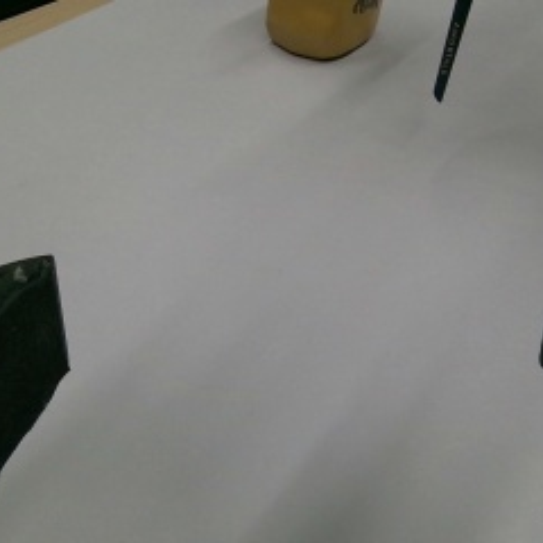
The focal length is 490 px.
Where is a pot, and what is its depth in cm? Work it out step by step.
Pixel: (322, 26)
Opposite edges: (268, 30), (374, 30)
Size in pixels = 374 - 268 = 106 px
True size ≈ 7.3 cm
Depth = focal length × true size / size in pixels = 490 × 7.3 / 106 = 33.7 cm
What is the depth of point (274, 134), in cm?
27.9
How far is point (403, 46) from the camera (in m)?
0.350
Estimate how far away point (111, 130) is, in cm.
28.3
